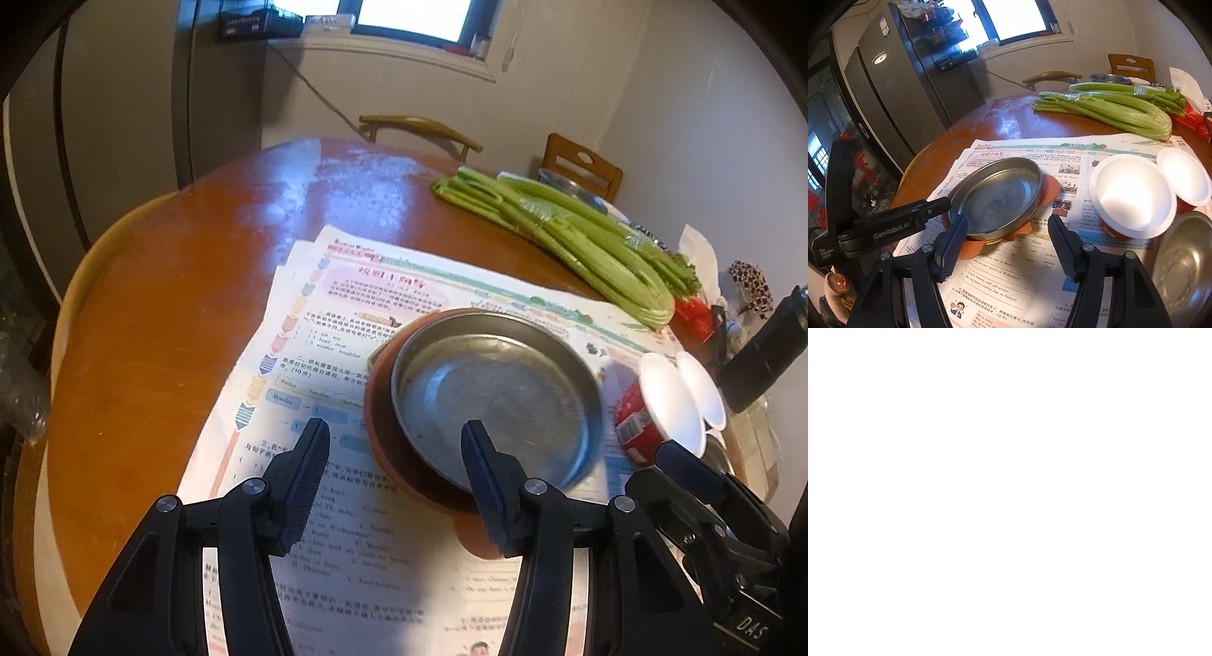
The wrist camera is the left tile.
Query: Say the depth of the orange plate at (384, 435). In cm, please.
Result: 14.9 cm
Query: Which is nearer in depth, the metal plate at (497, 398) or the spot at pixel (487, 162)?
Result: The metal plate at (497, 398)
Query: For the log: distance between the printed newspaper at (354, 545) and the metal plate at (497, 398) (cm)?
Result: 12.0 cm
Query: The printed newspaper at (354, 545) nearer to the lens than the round wooden table at (166, 323)?
Result: Yes
